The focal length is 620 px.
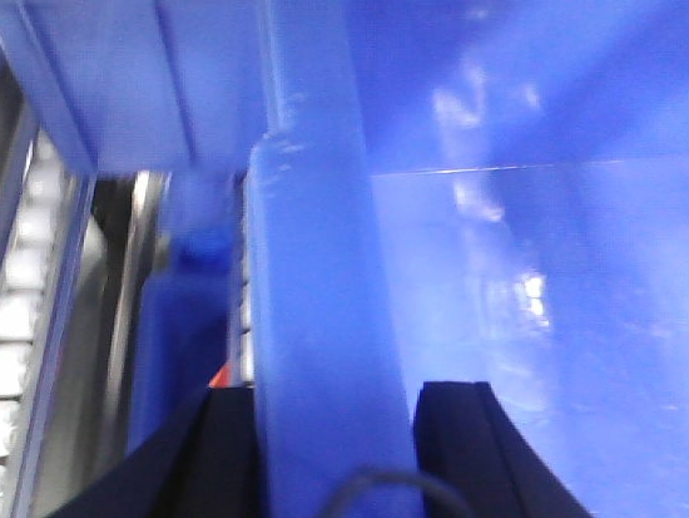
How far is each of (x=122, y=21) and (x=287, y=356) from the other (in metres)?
0.304

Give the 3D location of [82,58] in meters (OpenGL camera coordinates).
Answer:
(-0.157, 0.120, -0.367)

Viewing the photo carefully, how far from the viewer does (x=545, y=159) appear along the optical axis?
31.9 centimetres

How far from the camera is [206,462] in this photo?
0.298ft

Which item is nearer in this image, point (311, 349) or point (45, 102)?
point (311, 349)

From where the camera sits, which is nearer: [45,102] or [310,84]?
[310,84]

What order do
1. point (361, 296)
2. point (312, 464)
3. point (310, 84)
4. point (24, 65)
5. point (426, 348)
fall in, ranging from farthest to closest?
1. point (24, 65)
2. point (426, 348)
3. point (310, 84)
4. point (361, 296)
5. point (312, 464)

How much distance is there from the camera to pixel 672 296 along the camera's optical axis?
0.302 meters

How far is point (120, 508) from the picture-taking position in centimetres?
7.4

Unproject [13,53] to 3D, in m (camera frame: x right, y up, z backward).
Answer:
(-0.193, 0.120, -0.357)

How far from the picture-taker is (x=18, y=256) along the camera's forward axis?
1.502ft

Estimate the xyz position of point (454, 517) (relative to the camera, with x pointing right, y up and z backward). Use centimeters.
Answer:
(1.4, -3.3, -8.1)

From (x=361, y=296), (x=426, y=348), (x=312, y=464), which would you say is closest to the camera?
(x=312, y=464)

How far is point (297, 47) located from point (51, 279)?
35.5 centimetres

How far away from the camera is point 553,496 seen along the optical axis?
79 millimetres

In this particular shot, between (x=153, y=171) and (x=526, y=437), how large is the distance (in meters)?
0.346

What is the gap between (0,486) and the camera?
37.8cm

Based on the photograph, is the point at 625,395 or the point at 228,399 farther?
the point at 625,395

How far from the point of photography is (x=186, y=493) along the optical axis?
8.5cm

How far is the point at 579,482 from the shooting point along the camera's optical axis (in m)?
0.270

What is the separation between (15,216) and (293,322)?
0.432 metres

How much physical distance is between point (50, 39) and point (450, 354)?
0.284 m

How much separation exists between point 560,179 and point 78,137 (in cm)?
32.6
